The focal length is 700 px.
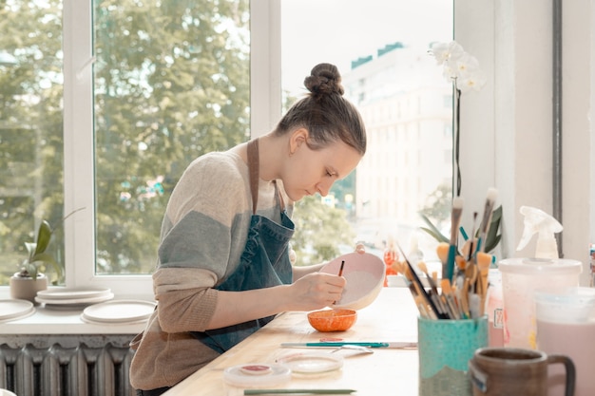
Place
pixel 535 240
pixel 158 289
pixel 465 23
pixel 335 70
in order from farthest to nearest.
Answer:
pixel 465 23, pixel 535 240, pixel 335 70, pixel 158 289

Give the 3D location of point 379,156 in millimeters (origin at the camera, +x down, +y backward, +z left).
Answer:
(-166, -2799, -327)

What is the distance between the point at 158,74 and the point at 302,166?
4.52ft

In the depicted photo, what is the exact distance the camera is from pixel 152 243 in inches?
112

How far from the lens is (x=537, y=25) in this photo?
2.28 meters

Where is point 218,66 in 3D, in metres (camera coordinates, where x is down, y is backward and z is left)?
(-0.52, -2.80, 0.32)

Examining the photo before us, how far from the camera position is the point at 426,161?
278 centimetres

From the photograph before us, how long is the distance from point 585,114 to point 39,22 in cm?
209

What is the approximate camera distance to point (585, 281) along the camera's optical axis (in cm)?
217

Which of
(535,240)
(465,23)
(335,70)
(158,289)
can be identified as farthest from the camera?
(465,23)

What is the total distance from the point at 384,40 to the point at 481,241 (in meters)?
2.03

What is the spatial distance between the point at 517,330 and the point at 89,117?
85.1 inches

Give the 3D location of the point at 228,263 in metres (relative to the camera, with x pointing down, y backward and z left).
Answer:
(0.15, -1.56, 0.15)

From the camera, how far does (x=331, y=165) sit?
64.5 inches

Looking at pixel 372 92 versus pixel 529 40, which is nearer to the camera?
pixel 529 40

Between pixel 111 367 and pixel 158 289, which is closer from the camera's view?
pixel 158 289

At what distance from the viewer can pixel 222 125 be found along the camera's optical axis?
281cm

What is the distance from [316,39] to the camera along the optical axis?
280cm

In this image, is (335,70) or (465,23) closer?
(335,70)

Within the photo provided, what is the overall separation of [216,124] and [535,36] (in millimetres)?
1241

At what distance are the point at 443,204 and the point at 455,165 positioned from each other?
160 millimetres

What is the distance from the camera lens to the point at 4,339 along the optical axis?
2.62 metres

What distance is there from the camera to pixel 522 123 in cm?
230
